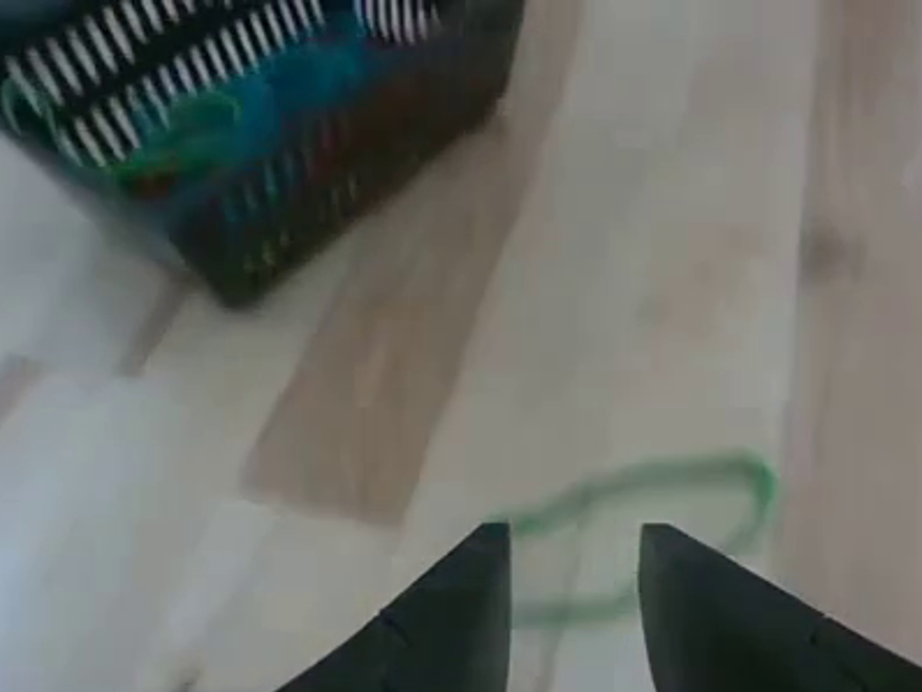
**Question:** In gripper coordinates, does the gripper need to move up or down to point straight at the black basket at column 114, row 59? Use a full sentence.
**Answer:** For pointing at the black basket at column 114, row 59, the required vertical shift in the gripper frame is up.

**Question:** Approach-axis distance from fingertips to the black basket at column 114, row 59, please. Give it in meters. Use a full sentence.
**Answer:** Along the gripper's pointing direction, the black basket at column 114, row 59 lies ahead of the fingertips by 0.155 meters.

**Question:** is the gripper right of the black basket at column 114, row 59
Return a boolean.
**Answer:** true

